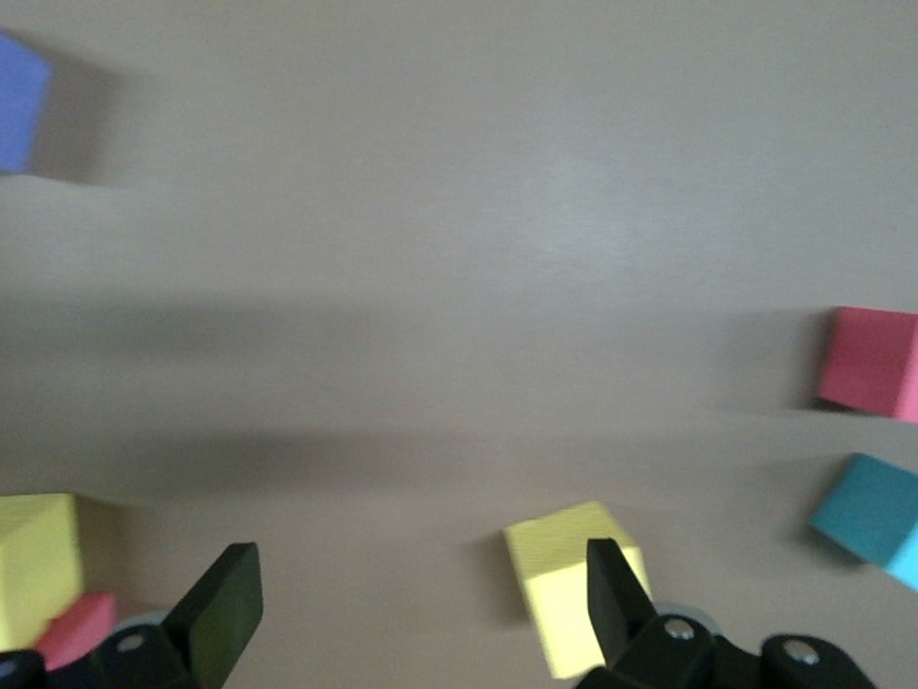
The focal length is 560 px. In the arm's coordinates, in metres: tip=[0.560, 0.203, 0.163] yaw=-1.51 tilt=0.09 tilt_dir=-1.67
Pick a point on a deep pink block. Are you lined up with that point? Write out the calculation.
Deep pink block: pixel (871, 359)
Where the gripper would land: (415, 411)
Error right in the picture ≈ 0.265 m
Error up in the picture ≈ 0.028 m
Picture right, in the arm's axes = (cos(yaw), sin(yaw)) = (cos(-1.51), sin(-1.51)) = (0.061, -0.998)
Picture up, in the arm's axes = (-sin(yaw), cos(yaw)) = (0.998, 0.061)
Move = error right × picture right + error up × picture up = 0.265 × (0.061, -0.998) + 0.028 × (0.998, 0.061) = (0.044, -0.263) m
Goal = tip + move = (0.560, 0.203) + (0.044, -0.263) = (0.604, -0.060) m
Distance to move = √(0.044² + (-0.263)²) = 0.267 m
Lined up (within 0.02 m)? 0.267 ≥ 0.02, so no
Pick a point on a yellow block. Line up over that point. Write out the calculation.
Yellow block: pixel (39, 549)
Where the gripper would land: (415, 411)
Error right in the picture ≈ -0.198 m
Error up in the picture ≈ -0.059 m
Picture right, in the arm's axes = (cos(yaw), sin(yaw)) = (cos(-1.51), sin(-1.51)) = (0.061, -0.998)
Picture up, in the arm's axes = (-sin(yaw), cos(yaw)) = (0.998, 0.061)
Move = error right × picture right + error up × picture up = -0.198 × (0.061, -0.998) + (-0.059) × (0.998, 0.061) = (-0.071, 0.194) m
Goal = tip + move = (0.560, 0.203) + (-0.071, 0.194) = (0.489, 0.397) m
Distance to move = √((-0.071)² + 0.194²) = 0.207 m
Lined up already (within 0.02 m)? 0.207 ≥ 0.02, so no
